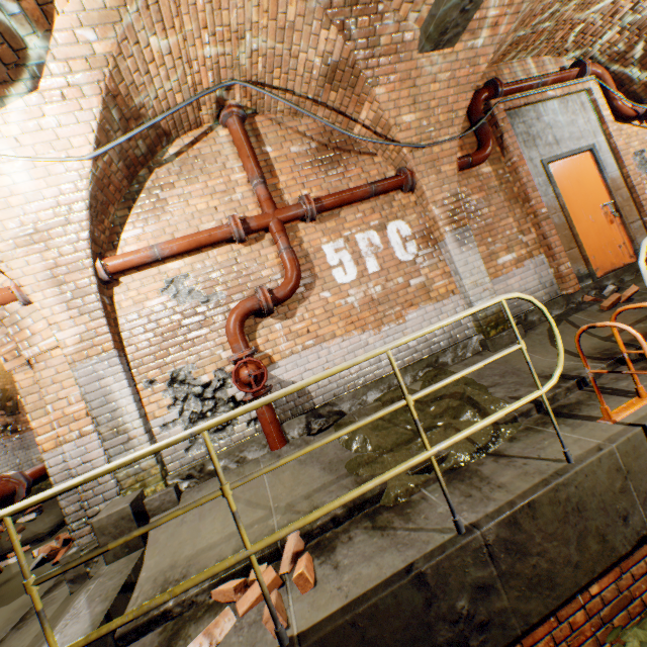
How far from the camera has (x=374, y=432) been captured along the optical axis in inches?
143

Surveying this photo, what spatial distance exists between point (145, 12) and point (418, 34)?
9.62ft

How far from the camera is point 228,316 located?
402 cm

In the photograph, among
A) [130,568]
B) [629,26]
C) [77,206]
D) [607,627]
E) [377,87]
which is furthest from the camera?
[629,26]

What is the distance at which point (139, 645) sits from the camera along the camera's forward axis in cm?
227

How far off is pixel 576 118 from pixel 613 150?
0.88 meters

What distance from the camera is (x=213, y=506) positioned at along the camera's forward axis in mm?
3402

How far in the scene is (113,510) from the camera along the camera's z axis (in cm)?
314

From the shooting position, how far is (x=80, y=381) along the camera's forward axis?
354 centimetres

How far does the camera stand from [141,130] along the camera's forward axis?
11.2 ft

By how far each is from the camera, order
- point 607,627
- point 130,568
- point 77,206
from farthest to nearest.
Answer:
point 77,206, point 130,568, point 607,627

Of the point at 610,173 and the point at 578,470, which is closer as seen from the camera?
the point at 578,470

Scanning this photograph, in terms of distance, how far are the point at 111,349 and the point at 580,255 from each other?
7.03 metres

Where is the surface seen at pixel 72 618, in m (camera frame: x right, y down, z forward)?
(-1.87, 2.20, 2.41)

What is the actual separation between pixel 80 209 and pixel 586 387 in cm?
564

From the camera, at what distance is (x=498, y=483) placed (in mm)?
2449

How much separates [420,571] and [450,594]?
252 millimetres

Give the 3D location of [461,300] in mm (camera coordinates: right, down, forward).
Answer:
(2091, -345, 4902)

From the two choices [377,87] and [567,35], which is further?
[567,35]

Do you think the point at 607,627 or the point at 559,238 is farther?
the point at 559,238

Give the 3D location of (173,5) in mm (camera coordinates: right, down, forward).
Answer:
(-1331, -2820, 2869)

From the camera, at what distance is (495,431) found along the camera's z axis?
3.08m

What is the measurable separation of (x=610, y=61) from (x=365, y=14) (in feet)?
18.1
